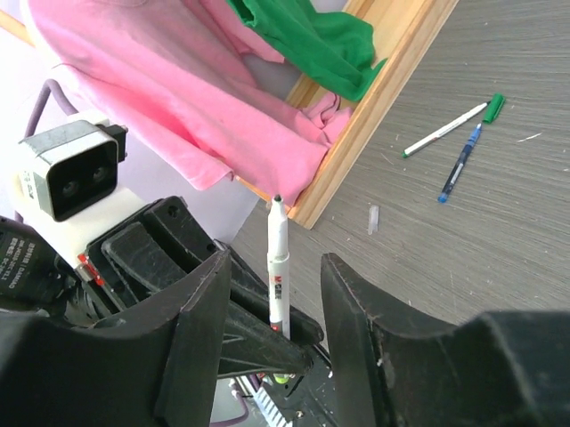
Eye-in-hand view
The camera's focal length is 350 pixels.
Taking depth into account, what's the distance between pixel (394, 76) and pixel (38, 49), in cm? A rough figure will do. 49 cm
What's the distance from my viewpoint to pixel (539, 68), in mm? 445 mm
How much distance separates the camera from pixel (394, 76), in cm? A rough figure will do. 58 cm
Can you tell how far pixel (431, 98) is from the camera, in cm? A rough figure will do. 55 cm
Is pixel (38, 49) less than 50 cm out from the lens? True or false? true
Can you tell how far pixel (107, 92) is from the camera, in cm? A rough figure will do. 37 cm
